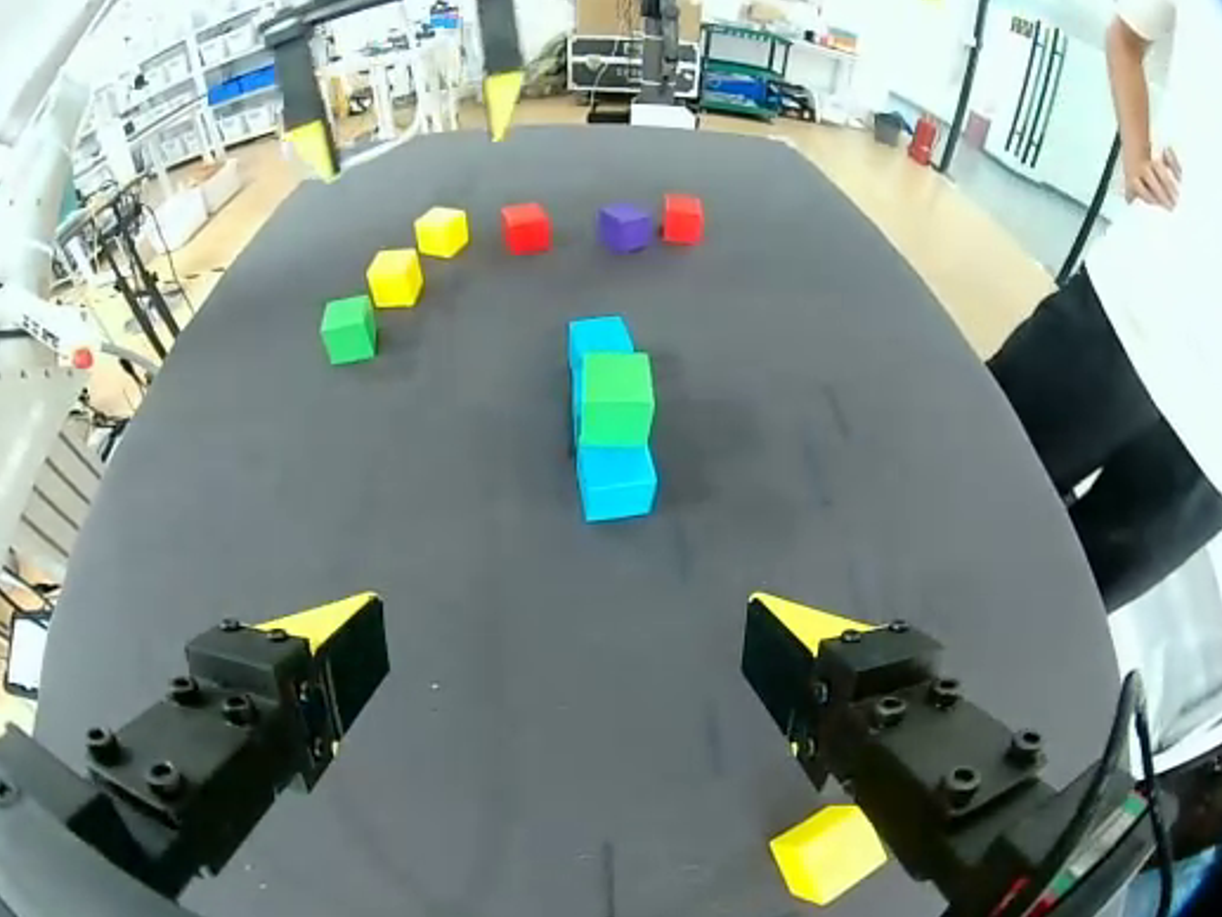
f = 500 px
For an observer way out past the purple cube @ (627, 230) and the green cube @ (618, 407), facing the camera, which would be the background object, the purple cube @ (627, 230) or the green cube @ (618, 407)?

the green cube

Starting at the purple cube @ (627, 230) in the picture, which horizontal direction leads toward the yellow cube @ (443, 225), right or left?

left

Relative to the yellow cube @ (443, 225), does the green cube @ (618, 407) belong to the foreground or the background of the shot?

the foreground

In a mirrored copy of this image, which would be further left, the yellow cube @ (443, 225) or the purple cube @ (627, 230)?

the purple cube

